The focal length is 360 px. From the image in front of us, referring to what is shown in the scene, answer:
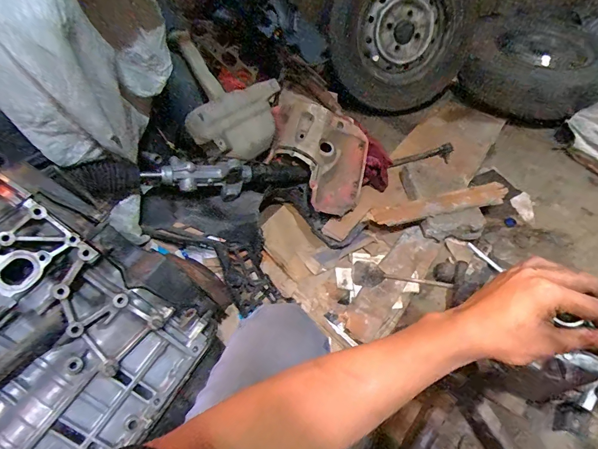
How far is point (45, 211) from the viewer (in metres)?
0.54

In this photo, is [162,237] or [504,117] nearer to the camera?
[162,237]

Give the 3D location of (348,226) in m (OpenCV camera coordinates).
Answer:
(0.144, 0.005, 1.054)

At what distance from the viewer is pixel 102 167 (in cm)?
76.9

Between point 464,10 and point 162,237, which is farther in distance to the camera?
point 464,10

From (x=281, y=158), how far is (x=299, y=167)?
0.187ft

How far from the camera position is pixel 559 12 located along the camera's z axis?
1.37 metres

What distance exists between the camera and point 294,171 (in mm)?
1017

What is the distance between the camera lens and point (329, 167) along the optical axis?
3.396ft

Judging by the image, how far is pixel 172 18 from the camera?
2.679 ft

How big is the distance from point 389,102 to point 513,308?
3.848 ft

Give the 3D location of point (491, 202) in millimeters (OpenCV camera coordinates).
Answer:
(546, -63, 1015)

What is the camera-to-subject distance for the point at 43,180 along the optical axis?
66.4 cm

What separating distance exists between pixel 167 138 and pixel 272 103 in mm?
339

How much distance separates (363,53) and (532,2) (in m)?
0.72

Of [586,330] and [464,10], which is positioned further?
[464,10]

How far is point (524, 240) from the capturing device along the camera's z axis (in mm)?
1044

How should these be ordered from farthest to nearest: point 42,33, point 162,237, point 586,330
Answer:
point 162,237 > point 42,33 > point 586,330

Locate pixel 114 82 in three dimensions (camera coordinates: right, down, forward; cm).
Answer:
(-35.4, -27.1, 68.7)

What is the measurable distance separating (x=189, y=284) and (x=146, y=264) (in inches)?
3.39

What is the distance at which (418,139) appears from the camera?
4.379 feet

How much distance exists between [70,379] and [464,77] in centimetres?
150.3

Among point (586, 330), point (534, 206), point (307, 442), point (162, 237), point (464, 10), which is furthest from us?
point (464, 10)
